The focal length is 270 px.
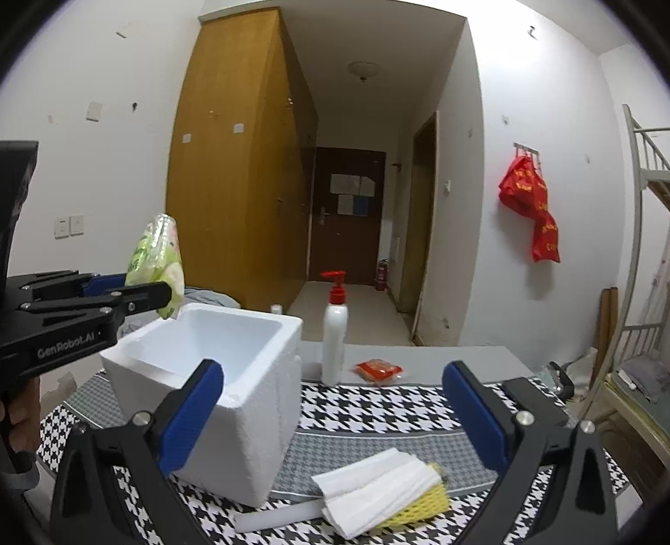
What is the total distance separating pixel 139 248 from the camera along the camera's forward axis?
0.511 feet

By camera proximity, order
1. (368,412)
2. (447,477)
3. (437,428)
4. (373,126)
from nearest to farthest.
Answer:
(447,477)
(437,428)
(368,412)
(373,126)

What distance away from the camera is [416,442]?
285 mm

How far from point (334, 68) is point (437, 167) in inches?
55.43

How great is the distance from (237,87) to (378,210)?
270.6 centimetres

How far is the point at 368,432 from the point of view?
30.8 cm

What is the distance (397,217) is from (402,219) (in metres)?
0.31

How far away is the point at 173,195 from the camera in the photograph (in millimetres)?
1301

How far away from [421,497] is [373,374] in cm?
25.3

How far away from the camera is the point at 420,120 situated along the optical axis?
2.23m

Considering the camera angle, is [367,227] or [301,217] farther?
[367,227]

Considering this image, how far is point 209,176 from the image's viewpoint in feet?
4.18

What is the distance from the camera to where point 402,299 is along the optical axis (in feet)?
8.95

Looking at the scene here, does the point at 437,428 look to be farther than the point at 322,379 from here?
No

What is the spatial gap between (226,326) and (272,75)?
1.66 m

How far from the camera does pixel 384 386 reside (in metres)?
0.41

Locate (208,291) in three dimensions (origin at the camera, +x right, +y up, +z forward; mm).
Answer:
(-718, -103, 1383)

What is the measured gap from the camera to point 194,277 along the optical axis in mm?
1401

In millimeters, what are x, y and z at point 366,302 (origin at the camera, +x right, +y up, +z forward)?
(371, -346, 3088)

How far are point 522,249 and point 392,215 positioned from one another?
8.255ft

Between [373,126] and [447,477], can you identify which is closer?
[447,477]

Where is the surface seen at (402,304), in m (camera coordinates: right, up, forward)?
(0.717, -0.331, 2.725)

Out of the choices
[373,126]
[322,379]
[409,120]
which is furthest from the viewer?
[373,126]
